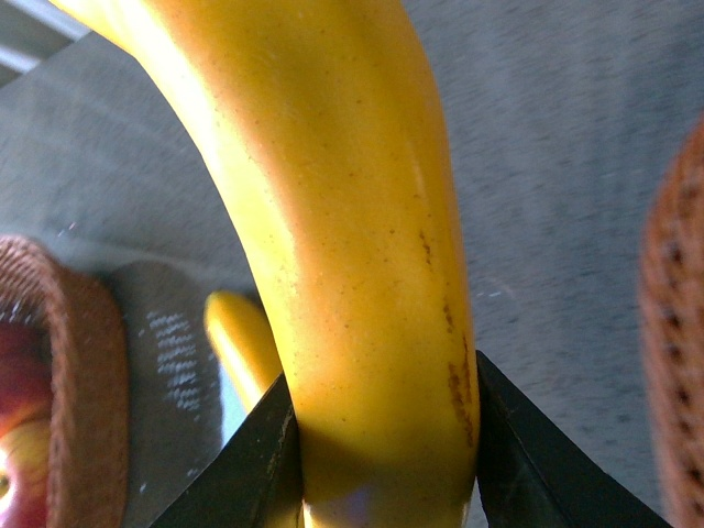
> Looking at this photo, is the spot at <552, 309> or the spot at <320, 286> farther from where the picture was taken?
the spot at <552, 309>
> Looking at this photo, is the spot at <655, 352> or the spot at <493, 227> farther from where the picture was taken?
the spot at <493, 227>
> Looking at this photo, is the spot at <187, 399> or the spot at <519, 293> farther from where the picture was taken?
the spot at <187, 399>
> Camera distance of the spot at <671, 131>?
around 21.4 cm
